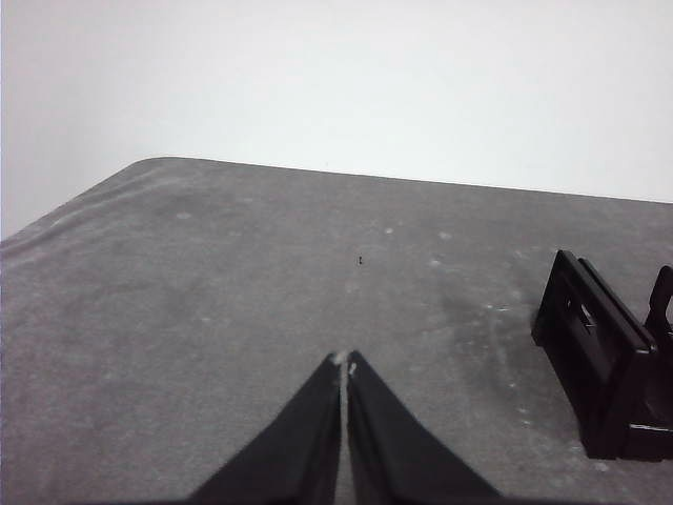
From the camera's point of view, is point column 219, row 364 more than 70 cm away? No
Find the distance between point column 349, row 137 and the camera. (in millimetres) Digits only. 724
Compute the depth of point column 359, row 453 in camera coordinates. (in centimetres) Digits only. 9.9
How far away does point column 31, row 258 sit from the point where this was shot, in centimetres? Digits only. 45.1
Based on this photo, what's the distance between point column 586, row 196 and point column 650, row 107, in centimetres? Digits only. 14.4
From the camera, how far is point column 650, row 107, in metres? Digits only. 0.667
